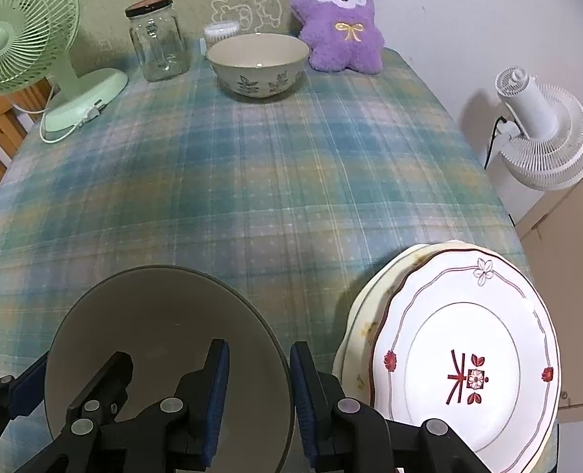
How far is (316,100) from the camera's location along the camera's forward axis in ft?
1.177

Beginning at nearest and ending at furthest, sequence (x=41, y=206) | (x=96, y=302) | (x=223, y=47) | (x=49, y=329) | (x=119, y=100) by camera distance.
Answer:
(x=96, y=302) → (x=49, y=329) → (x=41, y=206) → (x=223, y=47) → (x=119, y=100)

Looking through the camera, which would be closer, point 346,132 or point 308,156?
point 308,156

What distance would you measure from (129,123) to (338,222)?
0.990 feet

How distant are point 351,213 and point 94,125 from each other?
375 millimetres

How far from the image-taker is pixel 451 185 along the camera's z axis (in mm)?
295

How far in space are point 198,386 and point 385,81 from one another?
47.8cm

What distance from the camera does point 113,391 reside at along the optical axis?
0.095 m

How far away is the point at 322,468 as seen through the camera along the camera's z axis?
0.199 feet

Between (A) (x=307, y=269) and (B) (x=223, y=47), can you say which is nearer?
(A) (x=307, y=269)

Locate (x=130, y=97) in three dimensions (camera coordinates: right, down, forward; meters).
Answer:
(-0.239, -0.227, 0.372)

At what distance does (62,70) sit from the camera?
30.9cm

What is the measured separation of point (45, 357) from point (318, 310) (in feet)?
0.617

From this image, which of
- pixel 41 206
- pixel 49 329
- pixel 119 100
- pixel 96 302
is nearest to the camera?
pixel 96 302

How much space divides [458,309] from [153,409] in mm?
206

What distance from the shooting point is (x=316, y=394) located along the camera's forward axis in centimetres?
8.1

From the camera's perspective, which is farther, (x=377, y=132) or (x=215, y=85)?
(x=215, y=85)

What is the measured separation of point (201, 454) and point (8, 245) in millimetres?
366

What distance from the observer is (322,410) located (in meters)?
0.073

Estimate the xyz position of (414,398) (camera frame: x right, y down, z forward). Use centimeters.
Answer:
(8.4, 10.2, 15.9)

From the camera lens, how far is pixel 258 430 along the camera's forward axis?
0.332 feet

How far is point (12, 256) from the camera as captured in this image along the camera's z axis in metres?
0.225

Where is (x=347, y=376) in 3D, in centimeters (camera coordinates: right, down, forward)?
(3.4, 7.9, 15.4)
